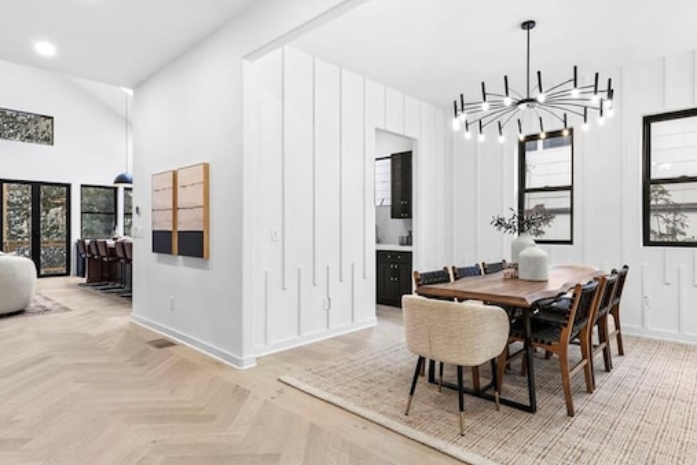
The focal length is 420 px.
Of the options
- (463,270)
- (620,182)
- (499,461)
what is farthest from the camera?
(620,182)

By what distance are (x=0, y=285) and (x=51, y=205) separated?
498cm

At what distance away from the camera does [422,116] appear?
5.67 metres

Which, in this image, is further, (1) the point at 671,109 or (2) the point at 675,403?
(1) the point at 671,109

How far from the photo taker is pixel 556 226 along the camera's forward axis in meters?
5.11

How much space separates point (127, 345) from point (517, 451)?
3582 mm

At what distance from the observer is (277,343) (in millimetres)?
3928

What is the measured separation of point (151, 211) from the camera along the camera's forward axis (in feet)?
15.4

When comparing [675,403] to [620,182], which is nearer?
[675,403]

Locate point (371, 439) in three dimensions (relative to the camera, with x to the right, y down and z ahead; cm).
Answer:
(13, 112, 227)

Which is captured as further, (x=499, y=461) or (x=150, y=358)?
(x=150, y=358)

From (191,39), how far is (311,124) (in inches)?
50.9

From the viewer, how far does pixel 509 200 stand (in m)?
5.38

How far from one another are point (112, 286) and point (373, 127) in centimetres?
613

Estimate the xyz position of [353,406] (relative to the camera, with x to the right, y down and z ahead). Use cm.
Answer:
(4, 110, 266)

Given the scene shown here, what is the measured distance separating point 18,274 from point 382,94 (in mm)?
5065

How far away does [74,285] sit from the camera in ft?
27.4

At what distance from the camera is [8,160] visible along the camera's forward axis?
29.2 ft

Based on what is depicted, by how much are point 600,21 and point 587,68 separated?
1103 millimetres

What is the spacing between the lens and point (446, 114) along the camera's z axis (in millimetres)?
6014

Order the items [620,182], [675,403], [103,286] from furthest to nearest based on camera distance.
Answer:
[103,286] → [620,182] → [675,403]

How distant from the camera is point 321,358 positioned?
370 cm

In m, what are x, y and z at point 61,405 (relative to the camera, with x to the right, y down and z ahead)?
(-1.83, 1.10, 2.77)
